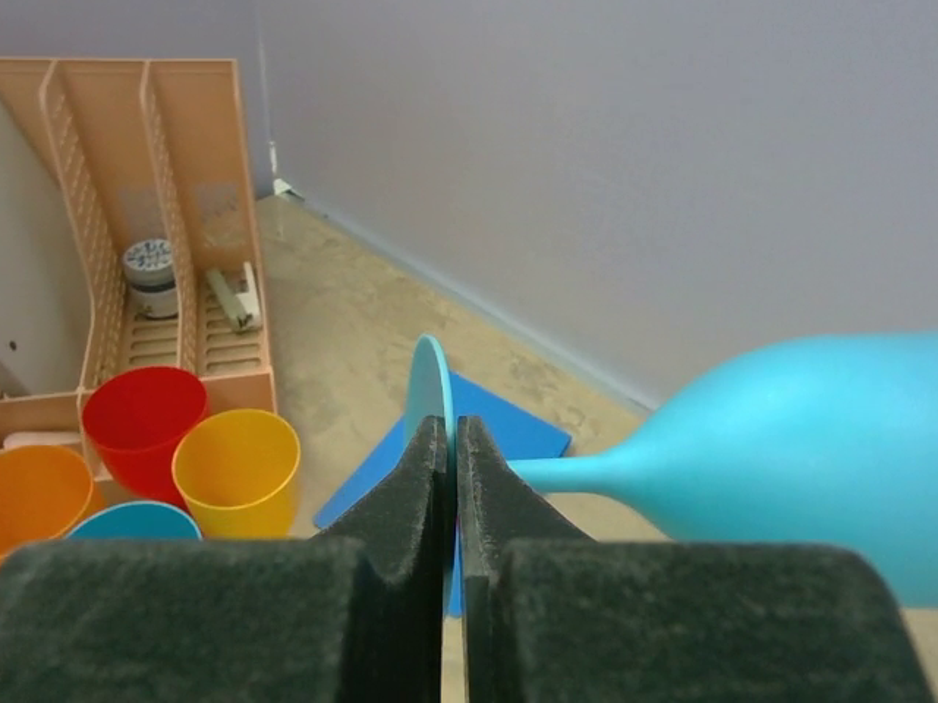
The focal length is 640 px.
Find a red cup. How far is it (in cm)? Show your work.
Position in the image: (147, 406)
Edges: (127, 487), (155, 366)
Size in the image = sqrt((155 - 127)^2 + (487 - 366)^2) = 124 px
True size: about 9.2 cm
Depth = focal length * true size / size in the image = 640 * 9.2 / 124 = 47.5 cm
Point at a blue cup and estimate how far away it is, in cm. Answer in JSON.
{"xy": [142, 519], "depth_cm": 39.9}
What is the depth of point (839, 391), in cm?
16.6
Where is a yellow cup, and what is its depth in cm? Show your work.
Position in the image: (238, 454)
Edges: (173, 473), (296, 473)
Size in the image = 296 - 173 = 123 px
True size: about 8.3 cm
Depth = focal length * true size / size in the image = 640 * 8.3 / 123 = 43.2 cm
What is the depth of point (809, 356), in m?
0.18
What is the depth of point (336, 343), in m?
0.75
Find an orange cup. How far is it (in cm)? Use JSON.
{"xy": [25, 494], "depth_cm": 43.0}
